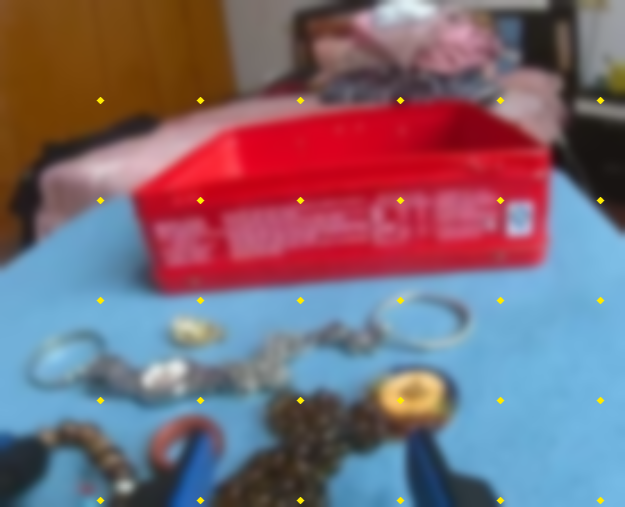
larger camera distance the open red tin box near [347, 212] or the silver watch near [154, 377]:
open red tin box
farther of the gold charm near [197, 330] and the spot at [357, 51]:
spot at [357, 51]
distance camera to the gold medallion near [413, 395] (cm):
15.9
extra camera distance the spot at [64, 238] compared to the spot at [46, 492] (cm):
32.2
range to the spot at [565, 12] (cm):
183.3
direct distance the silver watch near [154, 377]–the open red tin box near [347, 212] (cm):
13.0
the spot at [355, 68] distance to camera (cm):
154.9
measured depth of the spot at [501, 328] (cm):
20.1
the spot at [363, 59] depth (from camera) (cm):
150.9
